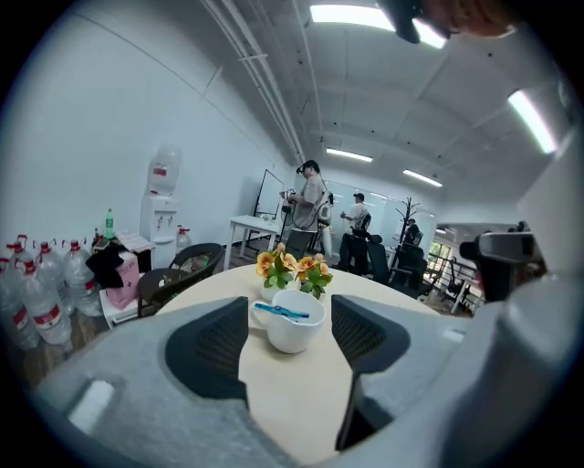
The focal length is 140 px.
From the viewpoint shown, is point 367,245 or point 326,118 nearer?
point 367,245

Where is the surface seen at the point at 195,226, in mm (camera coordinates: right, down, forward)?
(-1344, -79, 1685)

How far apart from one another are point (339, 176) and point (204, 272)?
479.0 cm

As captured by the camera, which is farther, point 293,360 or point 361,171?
point 361,171

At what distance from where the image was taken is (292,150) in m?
3.498

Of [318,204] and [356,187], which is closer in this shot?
[318,204]

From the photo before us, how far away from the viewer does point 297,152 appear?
3607 mm

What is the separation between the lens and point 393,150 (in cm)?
306.3

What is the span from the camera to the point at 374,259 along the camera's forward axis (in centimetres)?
162.6

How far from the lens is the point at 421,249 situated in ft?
4.749

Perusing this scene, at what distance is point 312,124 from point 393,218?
398.9 centimetres

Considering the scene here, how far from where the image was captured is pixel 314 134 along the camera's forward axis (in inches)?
146.94

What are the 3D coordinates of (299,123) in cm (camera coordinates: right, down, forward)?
(20.1, -303.7, 329.2)

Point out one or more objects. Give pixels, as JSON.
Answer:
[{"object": "stick", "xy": [279, 313]}]

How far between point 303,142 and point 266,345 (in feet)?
17.028

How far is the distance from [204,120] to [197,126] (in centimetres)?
14.6

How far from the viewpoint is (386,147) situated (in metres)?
3.069

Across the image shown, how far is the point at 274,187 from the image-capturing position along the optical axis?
10.245ft
